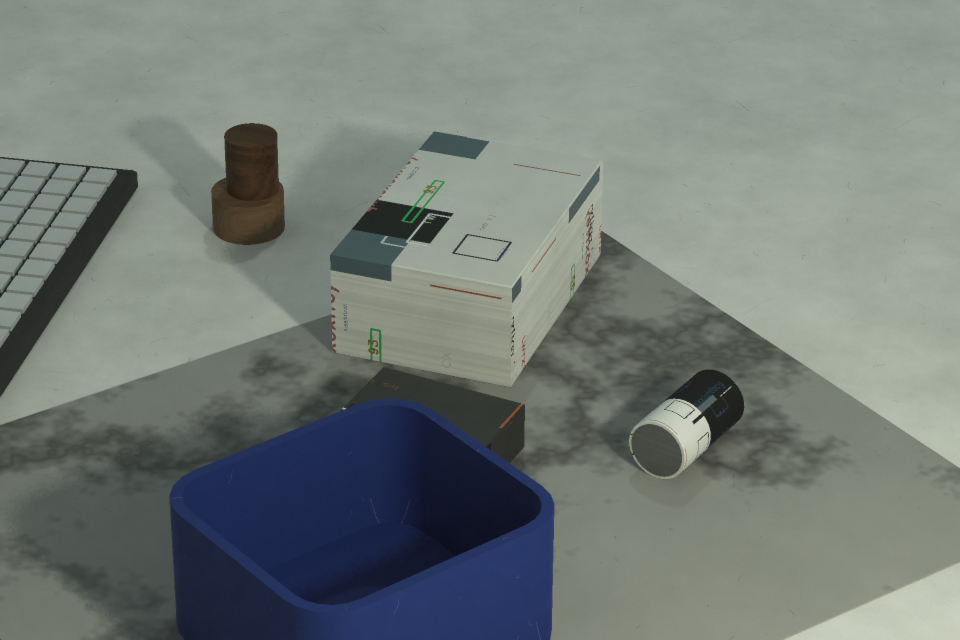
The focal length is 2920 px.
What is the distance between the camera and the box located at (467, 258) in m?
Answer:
1.55m.
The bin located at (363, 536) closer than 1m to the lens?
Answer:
No.
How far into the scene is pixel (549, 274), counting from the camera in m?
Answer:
1.59m.
